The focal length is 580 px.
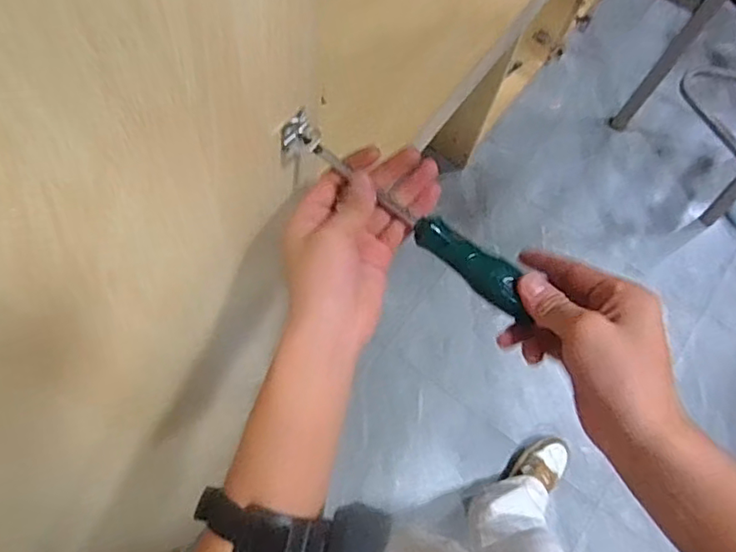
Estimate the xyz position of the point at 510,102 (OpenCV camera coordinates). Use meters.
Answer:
(0.405, -0.494, 1.668)

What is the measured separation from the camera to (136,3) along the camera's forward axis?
213 millimetres

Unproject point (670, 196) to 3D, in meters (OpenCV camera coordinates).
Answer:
(0.823, -0.217, 1.620)

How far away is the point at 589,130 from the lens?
1738mm

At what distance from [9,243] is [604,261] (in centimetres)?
154.3

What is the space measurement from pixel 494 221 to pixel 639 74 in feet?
2.216

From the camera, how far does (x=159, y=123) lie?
0.270 m

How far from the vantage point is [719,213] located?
1.606m

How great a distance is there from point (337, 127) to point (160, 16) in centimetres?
57.8

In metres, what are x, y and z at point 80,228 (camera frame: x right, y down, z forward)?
(-0.136, -0.023, 0.265)

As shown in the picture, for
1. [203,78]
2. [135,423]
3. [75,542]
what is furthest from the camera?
[75,542]

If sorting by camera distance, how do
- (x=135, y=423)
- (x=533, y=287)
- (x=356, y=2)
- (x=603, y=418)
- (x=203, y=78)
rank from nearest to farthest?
1. (x=203, y=78)
2. (x=603, y=418)
3. (x=533, y=287)
4. (x=135, y=423)
5. (x=356, y=2)

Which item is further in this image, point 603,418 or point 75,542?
point 75,542

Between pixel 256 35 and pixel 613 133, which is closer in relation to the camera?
pixel 256 35

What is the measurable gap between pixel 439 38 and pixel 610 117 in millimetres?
1087

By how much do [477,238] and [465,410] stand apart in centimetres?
49.0

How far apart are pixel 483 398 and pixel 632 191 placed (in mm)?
738

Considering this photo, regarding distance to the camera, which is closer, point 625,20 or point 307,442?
point 307,442

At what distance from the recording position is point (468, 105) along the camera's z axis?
145.0 centimetres

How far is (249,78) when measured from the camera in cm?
30.7

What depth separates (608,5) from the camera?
5.648 ft

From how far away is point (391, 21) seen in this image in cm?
85.6

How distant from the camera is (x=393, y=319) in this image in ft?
4.610
